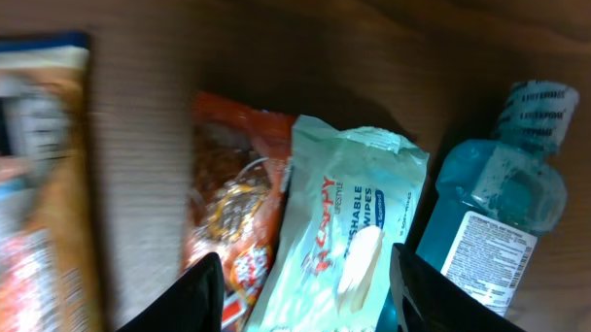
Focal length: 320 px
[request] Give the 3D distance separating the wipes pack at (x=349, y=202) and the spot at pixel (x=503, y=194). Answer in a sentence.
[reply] I'd say 8.5cm.
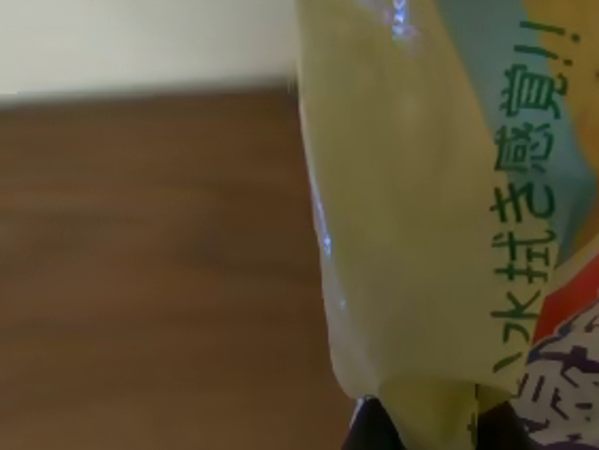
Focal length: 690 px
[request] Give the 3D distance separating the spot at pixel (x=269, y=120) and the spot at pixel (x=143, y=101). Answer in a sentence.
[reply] I'd say 6.7cm.
